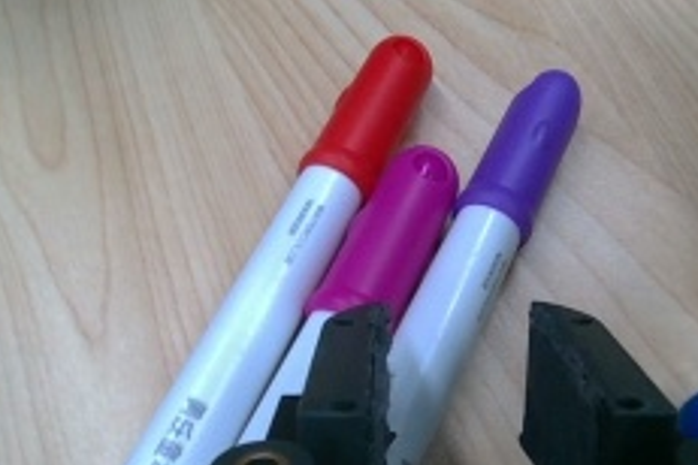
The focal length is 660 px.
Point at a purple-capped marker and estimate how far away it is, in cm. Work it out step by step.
Location: (497, 203)
Edges: (425, 276), (488, 305)
Span in the image = √((488 - 425)² + (305 - 276)²) = 69 px
Actual span ≈ 1.4 cm
Distance from the camera = focal length · actual span / span in the image = 660 · 1.4 / 69 = 13.4 cm
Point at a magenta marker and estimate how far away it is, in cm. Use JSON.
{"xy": [394, 230], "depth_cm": 13.0}
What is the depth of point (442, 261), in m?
0.129
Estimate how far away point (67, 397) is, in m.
0.126
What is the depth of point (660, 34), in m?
0.183
